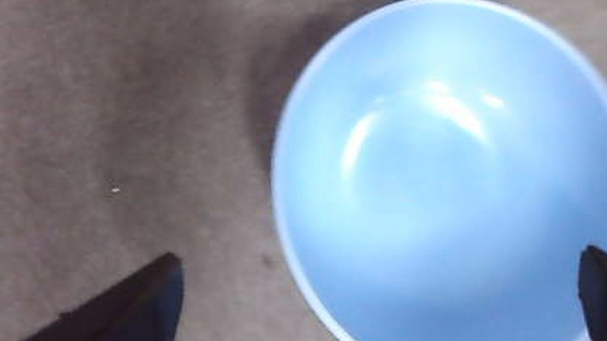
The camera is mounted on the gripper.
**Question:** How far should the hand move laterally to line up with the blue bowl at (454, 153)?
**Answer:** right: 1.1 inches

**Question:** Distance the end effector must still advance to come level with the blue bowl?
**Answer:** 5.9 inches

